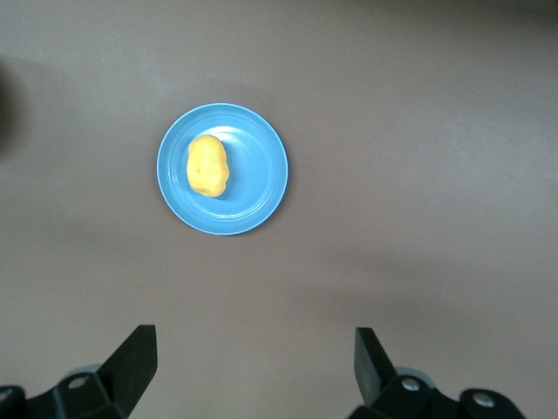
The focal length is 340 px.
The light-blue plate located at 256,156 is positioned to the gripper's left.
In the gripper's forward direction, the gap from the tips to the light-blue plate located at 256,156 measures 0.37 m.
